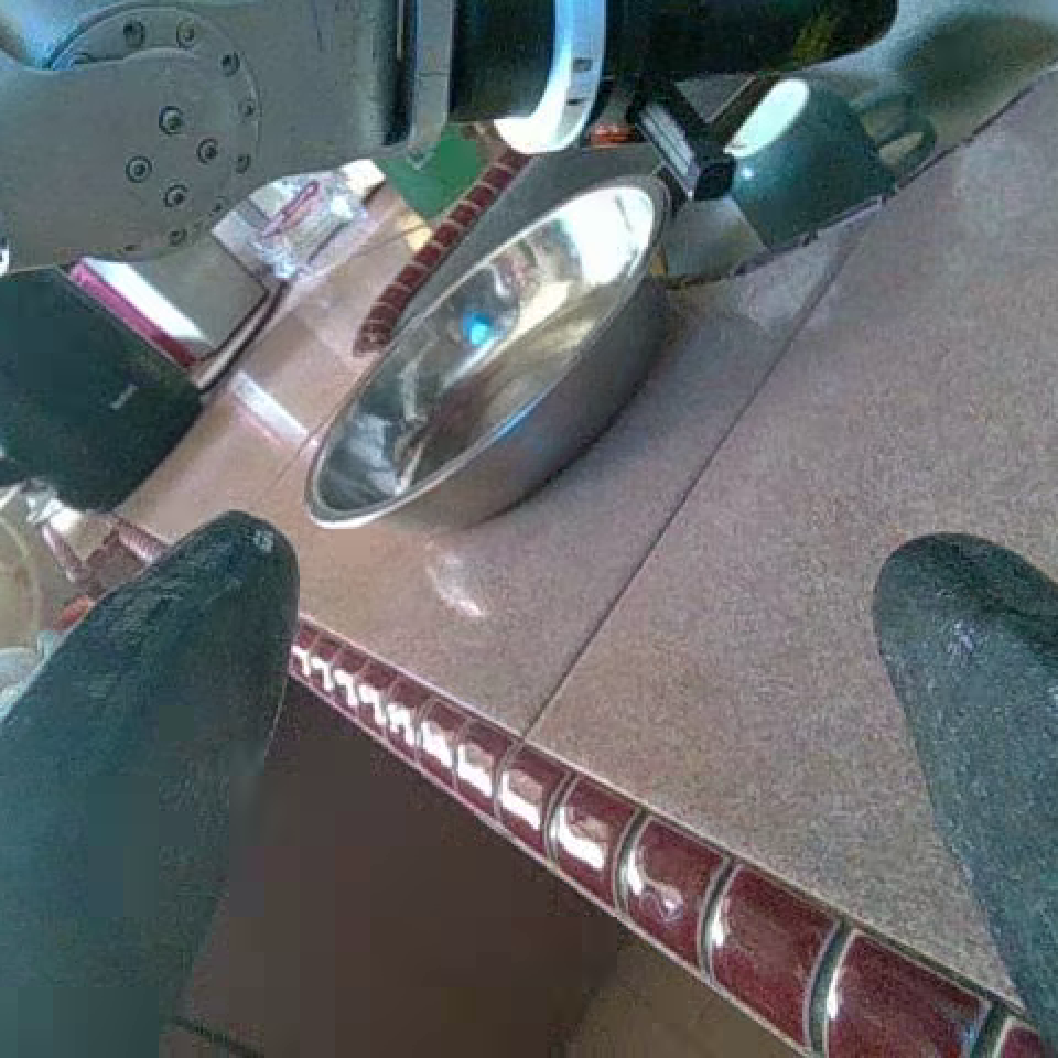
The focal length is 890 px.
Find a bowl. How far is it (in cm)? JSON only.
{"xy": [519, 364], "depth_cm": 31.5}
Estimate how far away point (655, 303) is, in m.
0.234
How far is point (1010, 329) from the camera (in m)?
0.159
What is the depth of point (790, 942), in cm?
11.6
